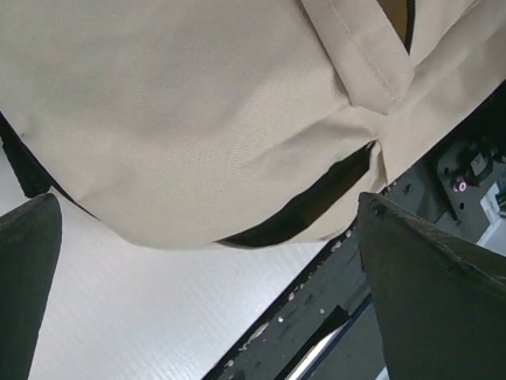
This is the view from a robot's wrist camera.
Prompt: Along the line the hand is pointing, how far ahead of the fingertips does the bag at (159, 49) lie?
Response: The along-axis distance from the fingertips to the bag at (159, 49) works out to 10.2 centimeters.

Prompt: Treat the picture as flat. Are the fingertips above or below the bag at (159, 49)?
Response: The fingertips appear below the bag at (159, 49) in the picture.

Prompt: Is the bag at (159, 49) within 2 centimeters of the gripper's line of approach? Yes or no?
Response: No.

